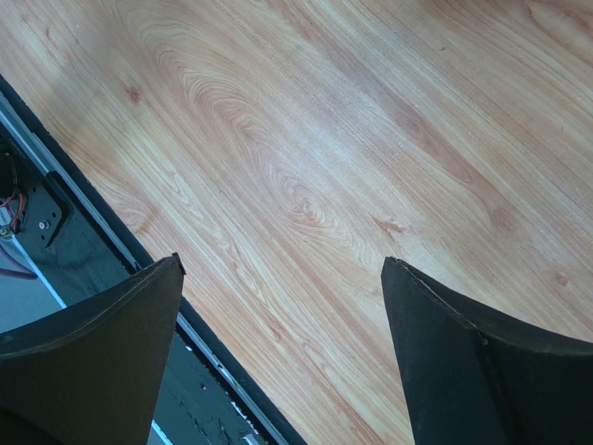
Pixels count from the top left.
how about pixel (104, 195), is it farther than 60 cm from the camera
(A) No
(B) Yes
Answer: (A)
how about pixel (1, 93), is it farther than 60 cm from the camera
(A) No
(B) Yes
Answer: (A)
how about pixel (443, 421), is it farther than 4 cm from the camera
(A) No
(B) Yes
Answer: (B)
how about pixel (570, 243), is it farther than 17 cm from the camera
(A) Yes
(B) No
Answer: (A)
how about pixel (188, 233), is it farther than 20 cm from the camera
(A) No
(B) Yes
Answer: (B)
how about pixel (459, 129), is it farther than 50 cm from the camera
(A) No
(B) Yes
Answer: (A)
